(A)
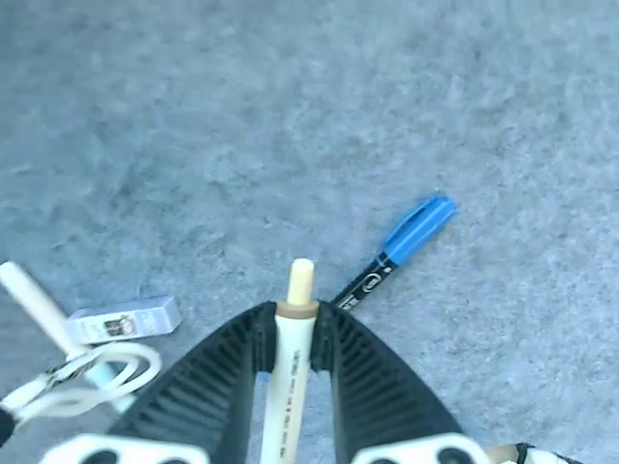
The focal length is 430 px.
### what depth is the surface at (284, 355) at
12.2 cm

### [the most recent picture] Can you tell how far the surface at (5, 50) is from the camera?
21.2 cm

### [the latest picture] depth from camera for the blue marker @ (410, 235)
21.4 cm

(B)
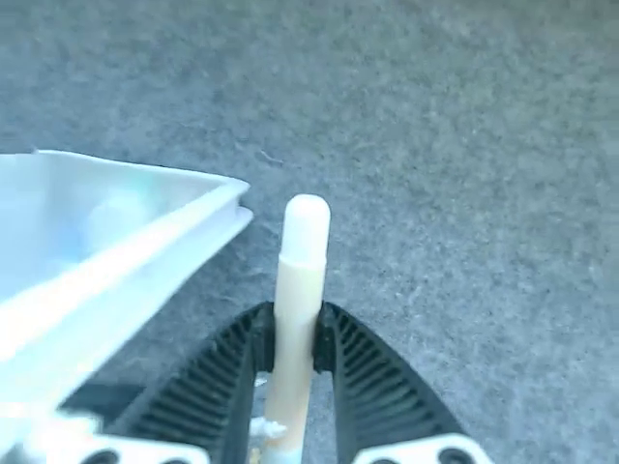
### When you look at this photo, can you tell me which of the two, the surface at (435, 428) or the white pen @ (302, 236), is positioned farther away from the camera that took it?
the white pen @ (302, 236)

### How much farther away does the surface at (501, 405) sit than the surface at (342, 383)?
10.9 cm

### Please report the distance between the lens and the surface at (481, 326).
21.4 cm

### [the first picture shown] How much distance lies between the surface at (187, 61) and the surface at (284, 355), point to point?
15.3 cm

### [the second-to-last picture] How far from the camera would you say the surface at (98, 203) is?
23.2 cm

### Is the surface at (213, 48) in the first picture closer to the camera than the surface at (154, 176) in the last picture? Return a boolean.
true

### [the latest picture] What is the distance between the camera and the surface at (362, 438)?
7.9 cm

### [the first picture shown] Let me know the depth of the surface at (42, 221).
23.8 cm

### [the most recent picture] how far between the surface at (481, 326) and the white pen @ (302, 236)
13.8 cm

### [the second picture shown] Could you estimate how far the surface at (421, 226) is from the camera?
23.0 cm

